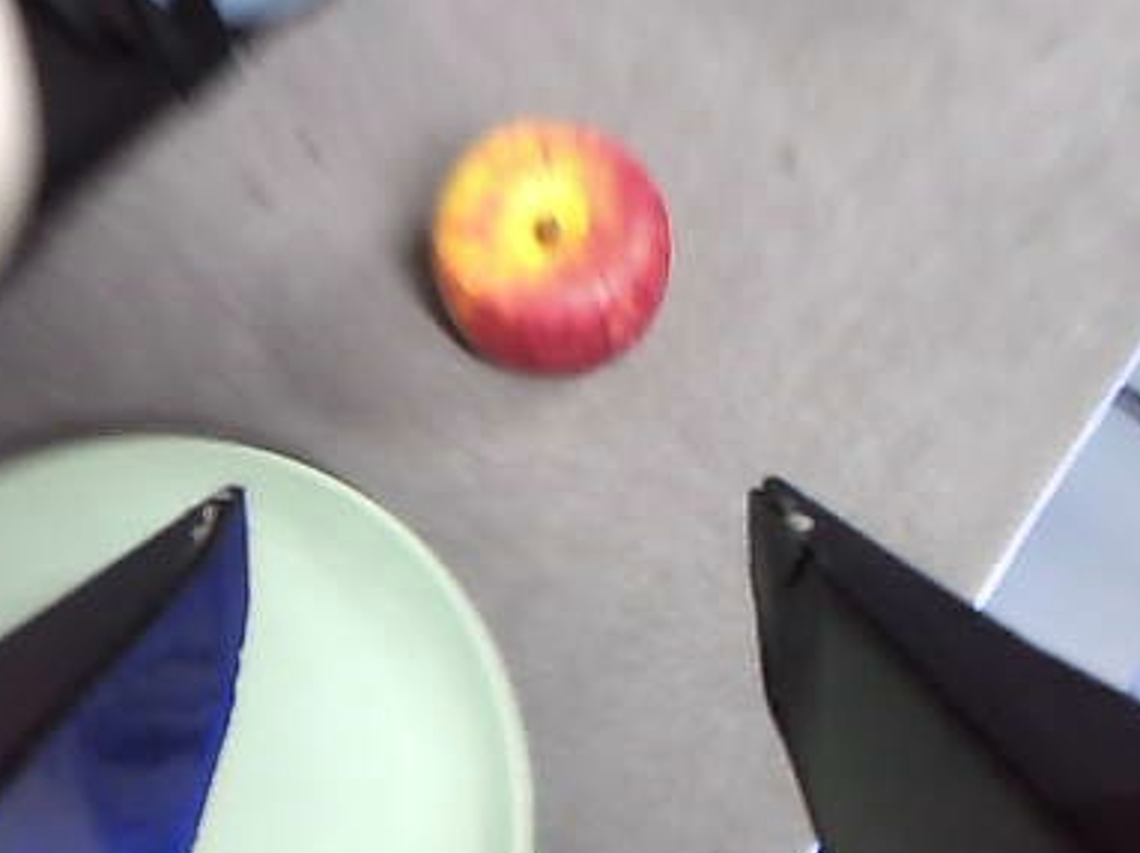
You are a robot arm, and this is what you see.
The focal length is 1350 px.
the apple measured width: 6.7cm
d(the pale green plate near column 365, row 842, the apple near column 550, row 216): 17.5cm
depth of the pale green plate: 35.8cm
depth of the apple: 38.2cm
